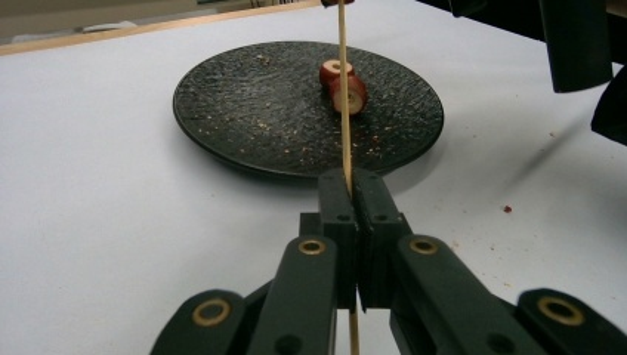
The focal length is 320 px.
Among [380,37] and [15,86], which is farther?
[380,37]

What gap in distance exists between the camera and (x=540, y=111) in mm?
307

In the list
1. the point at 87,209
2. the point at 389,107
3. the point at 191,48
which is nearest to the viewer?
the point at 87,209

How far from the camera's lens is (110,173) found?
206 millimetres

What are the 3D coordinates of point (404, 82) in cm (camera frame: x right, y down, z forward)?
(8.2, -8.6, 28.9)

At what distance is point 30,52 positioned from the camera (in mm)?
329

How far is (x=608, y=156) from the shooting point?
0.849ft

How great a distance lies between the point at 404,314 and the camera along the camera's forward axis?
71 millimetres

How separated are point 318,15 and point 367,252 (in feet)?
1.570

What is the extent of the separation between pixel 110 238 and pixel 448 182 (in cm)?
21.2

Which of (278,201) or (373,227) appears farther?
(278,201)

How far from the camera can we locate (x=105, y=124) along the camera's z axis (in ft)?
0.804

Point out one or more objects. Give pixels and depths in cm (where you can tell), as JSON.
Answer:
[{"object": "black round plate", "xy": [244, 104], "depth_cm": 26.2}, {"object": "thin wooden skewer", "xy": [345, 111]}]

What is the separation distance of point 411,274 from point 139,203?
0.581ft

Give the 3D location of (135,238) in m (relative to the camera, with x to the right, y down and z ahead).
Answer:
(-0.096, 0.033, 0.172)

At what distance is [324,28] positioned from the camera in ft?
1.432

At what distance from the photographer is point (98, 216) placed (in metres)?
0.181

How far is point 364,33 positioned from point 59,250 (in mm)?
412
